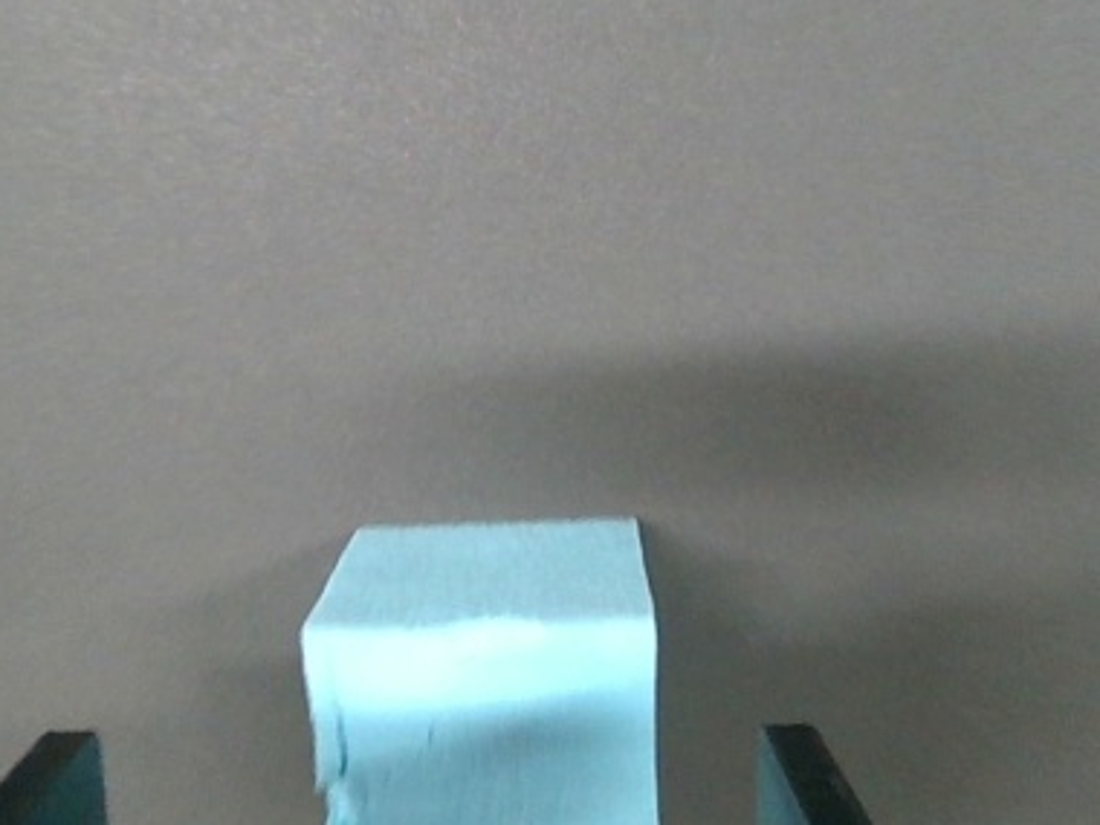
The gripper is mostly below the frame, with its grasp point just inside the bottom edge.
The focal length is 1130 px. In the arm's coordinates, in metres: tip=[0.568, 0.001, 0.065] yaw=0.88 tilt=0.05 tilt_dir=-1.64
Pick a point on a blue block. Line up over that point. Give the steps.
Blue block: at (490, 748)
Going straight down, the gripper lands at: (439, 787)
Gap right in the image ≈ 0.008 m
Gap up in the image ≈ 0.006 m
Image right, in the arm's axes = (cos(yaw), sin(yaw)) = (cos(0.88), sin(0.88)) = (0.637, 0.771)
Image up, in the arm's axes = (-sin(yaw), cos(yaw)) = (-0.771, 0.637)
Move = gap right · image right + gap up · image up = 0.008 · (0.637, 0.771) + 0.006 · (-0.771, 0.637) = (0.000, 0.010) m
Goal = tip + move = (0.568, 0.001) + (0.000, 0.010) = (0.568, 0.011) m
Length of the move = √(0.000² + 0.010²) = 0.010 m
Lined up before moving (within 0.02 m)? 0.010 < 0.02, so yes
